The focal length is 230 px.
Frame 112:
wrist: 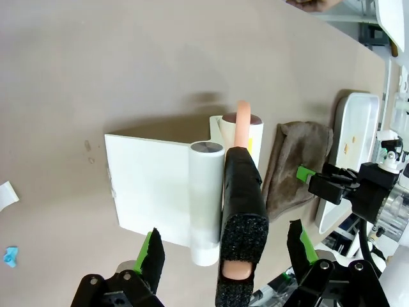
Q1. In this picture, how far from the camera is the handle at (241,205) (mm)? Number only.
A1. 104

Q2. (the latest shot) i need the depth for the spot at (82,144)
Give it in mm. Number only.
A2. 184

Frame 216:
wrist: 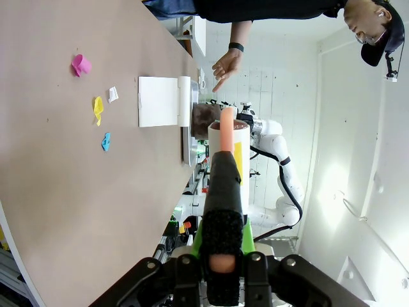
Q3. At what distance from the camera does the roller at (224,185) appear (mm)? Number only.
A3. 117

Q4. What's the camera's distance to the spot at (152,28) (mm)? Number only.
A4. 467

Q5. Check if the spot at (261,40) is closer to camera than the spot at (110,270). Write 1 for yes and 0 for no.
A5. 0

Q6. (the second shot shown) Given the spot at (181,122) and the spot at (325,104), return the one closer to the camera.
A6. spot at (181,122)

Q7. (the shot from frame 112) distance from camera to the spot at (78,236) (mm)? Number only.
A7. 208

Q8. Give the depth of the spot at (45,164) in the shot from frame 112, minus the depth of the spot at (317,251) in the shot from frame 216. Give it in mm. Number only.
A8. -3268

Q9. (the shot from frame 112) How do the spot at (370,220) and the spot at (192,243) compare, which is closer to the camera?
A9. spot at (192,243)

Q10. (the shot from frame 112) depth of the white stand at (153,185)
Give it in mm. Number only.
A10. 192

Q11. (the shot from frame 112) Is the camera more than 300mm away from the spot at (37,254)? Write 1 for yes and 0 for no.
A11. 0

